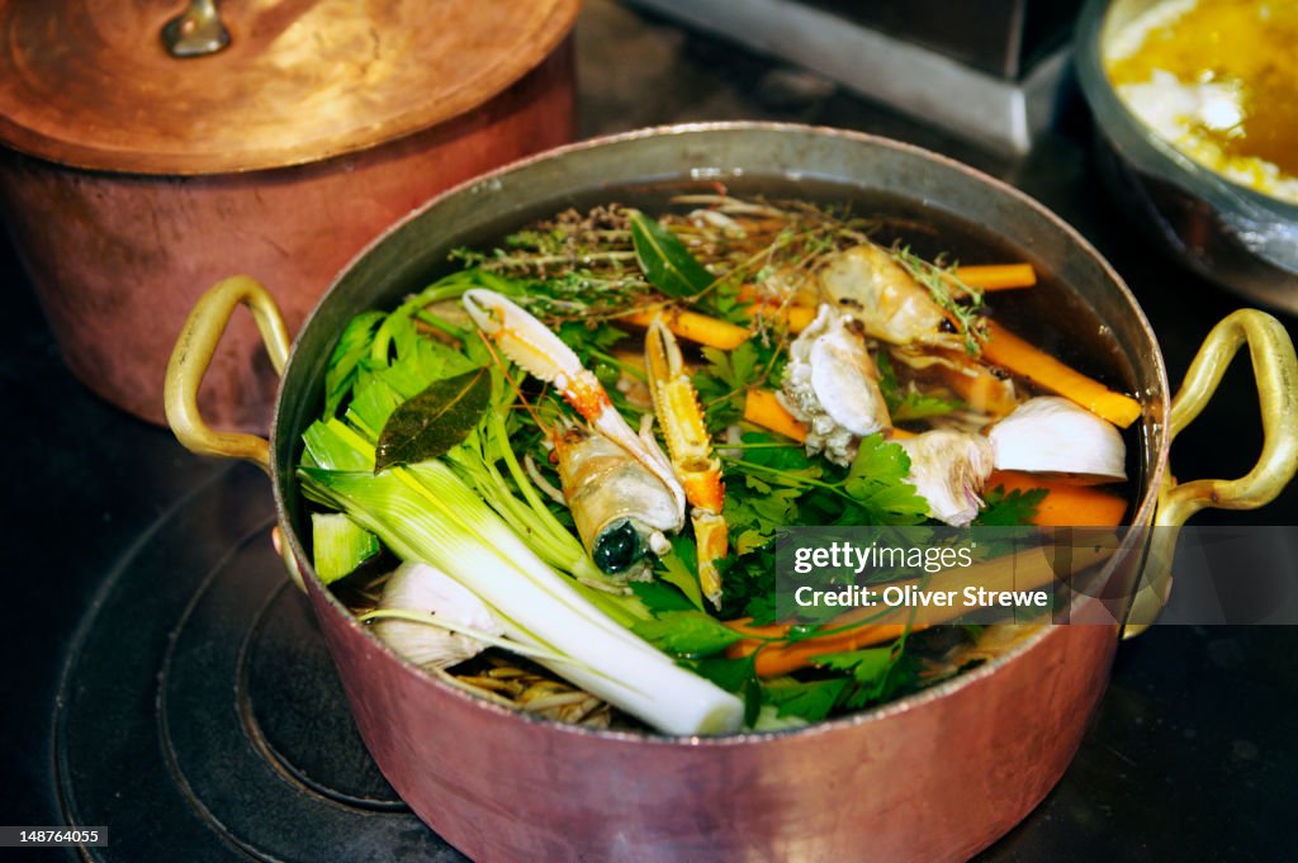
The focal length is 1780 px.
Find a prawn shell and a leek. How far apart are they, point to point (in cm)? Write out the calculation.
Prawn shell: at (612, 494), depth ≈ 57.7 cm
Leek: at (525, 593), depth ≈ 57.3 cm
Offset across the image ≈ 4.2 cm
Depth offset = 57.7 − 57.3 = 0.4 cm
Straight-line distance = √(offset across the image² + depth offset²) = √(4.2² + 0.4²) = 4.2 cm
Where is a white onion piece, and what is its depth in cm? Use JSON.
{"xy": [1060, 441], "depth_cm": 60.3}
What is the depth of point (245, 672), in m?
0.69
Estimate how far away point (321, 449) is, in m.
0.61
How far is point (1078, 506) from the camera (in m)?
0.60
